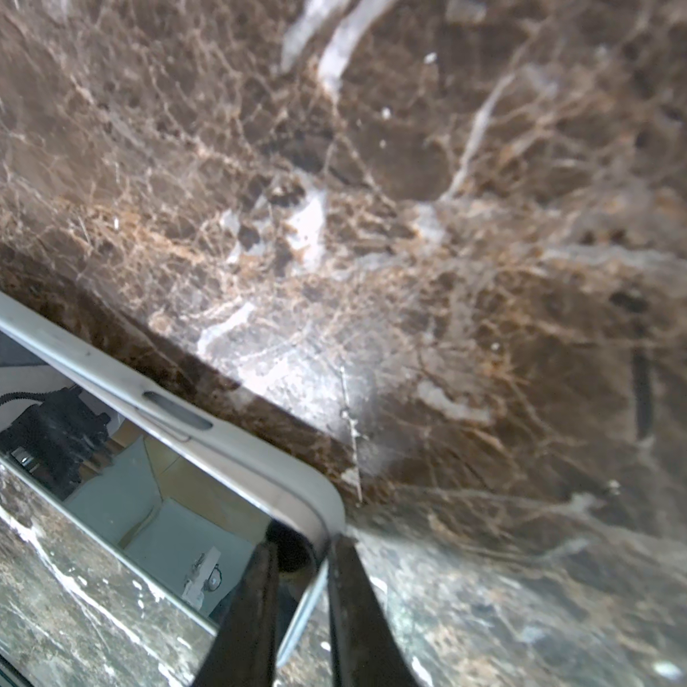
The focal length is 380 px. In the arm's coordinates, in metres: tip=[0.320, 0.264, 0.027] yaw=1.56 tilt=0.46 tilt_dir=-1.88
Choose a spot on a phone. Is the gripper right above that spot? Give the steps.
Phone: pixel (107, 451)
Spot straight below the gripper: (302, 557)
Gap right in the picture ≈ -0.073 m
Gap up in the picture ≈ 0.005 m
Picture right, in the arm's axes = (cos(yaw), sin(yaw)) = (cos(1.56), sin(1.56)) = (0.011, 1.000)
Picture up, in the arm's axes = (-sin(yaw), cos(yaw)) = (-1.000, 0.011)
Move = gap right × picture right + gap up × picture up = -0.073 × (0.011, 1.000) + 0.005 × (-1.000, 0.011) = (-0.006, -0.073) m
Goal = tip + move = (0.320, 0.264) + (-0.006, -0.073) = (0.314, 0.191) m
Length of the move = √((-0.006)² + (-0.073)²) = 0.073 m
Lined up (within 0.02 m)? 0.073 ≥ 0.02, so no
